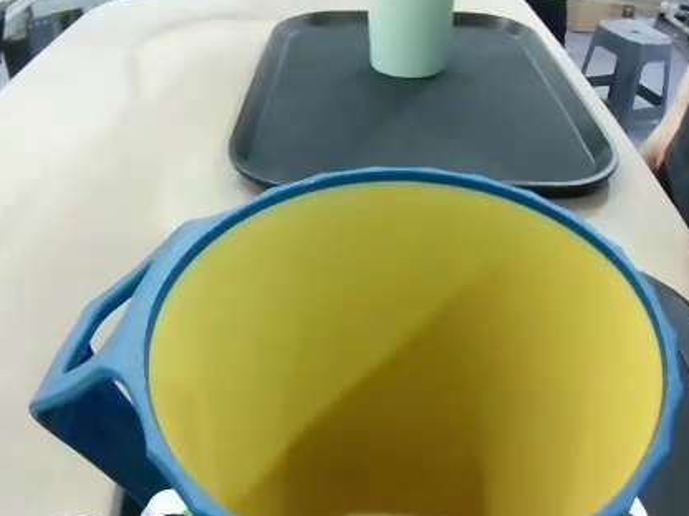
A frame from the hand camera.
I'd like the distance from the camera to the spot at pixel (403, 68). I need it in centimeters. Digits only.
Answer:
50.4
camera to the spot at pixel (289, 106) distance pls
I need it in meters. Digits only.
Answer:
0.471
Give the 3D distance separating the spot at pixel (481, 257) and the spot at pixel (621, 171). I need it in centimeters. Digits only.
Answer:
32.5
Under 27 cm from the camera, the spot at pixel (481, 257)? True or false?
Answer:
True
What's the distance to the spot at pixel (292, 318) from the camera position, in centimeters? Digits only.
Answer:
13.4
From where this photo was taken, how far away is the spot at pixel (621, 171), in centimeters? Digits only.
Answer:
39.7
